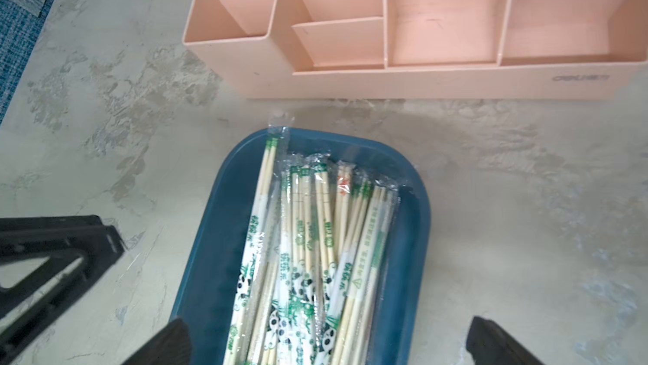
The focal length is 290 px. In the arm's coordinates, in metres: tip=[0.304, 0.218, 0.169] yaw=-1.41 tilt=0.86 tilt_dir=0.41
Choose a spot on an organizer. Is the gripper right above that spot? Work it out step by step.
Organizer: at (523, 8)
Spot straight below the gripper: (385, 316)
Gap right in the image ≈ 0.125 m
Gap up in the image ≈ 0.212 m
Image right, in the arm's axes = (cos(yaw), sin(yaw)) = (cos(-1.41), sin(-1.41)) = (0.160, -0.987)
Image up, in the arm's axes = (-sin(yaw), cos(yaw)) = (0.987, 0.160)
Move = gap right * image right + gap up * image up = 0.125 * (0.160, -0.987) + 0.212 * (0.987, 0.160) = (0.229, -0.089) m
New position = tip + move = (0.304, 0.218) + (0.229, -0.089) = (0.533, 0.129) m
Distance to move = sqrt(0.229^2 + (-0.089)^2) = 0.246 m
Lined up (within 0.02 m)? 0.246 >= 0.02, so no
